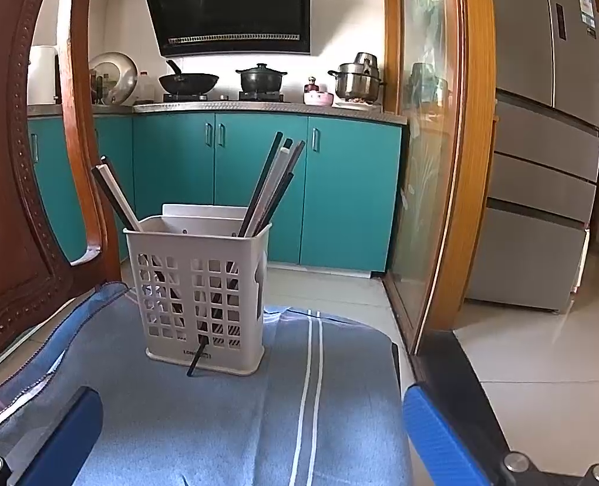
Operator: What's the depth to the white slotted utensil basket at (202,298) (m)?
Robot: Approx. 0.349 m.
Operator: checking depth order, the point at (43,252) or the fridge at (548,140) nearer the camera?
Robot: The point at (43,252).
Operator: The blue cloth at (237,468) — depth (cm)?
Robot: Approx. 24.3 cm.
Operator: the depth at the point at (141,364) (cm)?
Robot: Approx. 36.2 cm.
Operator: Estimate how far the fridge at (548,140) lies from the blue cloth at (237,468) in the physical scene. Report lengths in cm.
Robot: Approx. 173.4 cm.
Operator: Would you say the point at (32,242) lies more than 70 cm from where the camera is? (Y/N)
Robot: N.
